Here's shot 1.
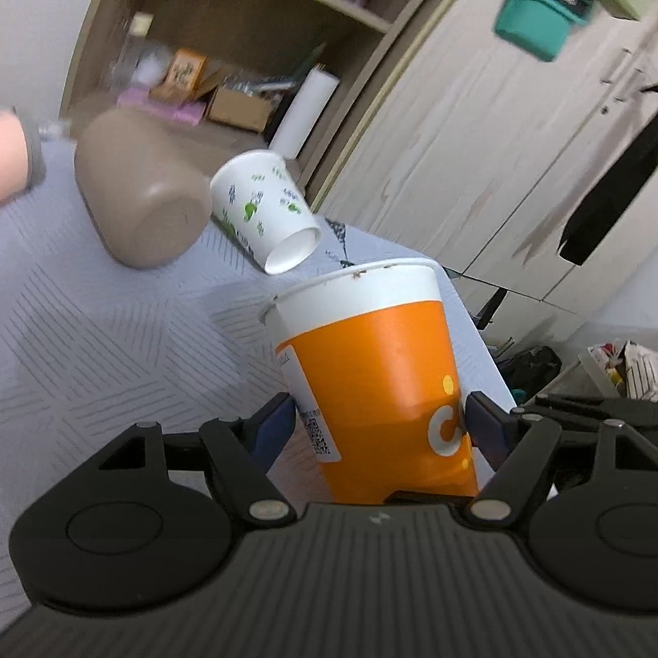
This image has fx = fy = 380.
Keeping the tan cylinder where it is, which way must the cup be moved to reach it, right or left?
left
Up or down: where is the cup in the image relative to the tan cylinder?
down
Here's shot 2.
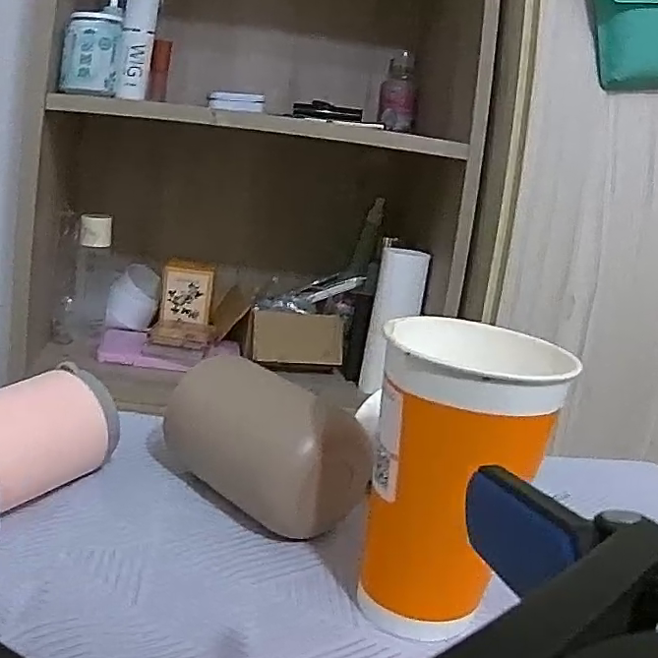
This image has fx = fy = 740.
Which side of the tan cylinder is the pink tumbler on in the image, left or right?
left
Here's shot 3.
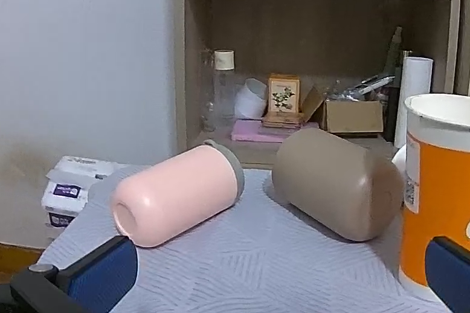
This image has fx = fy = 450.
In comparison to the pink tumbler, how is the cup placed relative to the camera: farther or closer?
farther
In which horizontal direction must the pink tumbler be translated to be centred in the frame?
right
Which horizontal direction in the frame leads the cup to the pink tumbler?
left
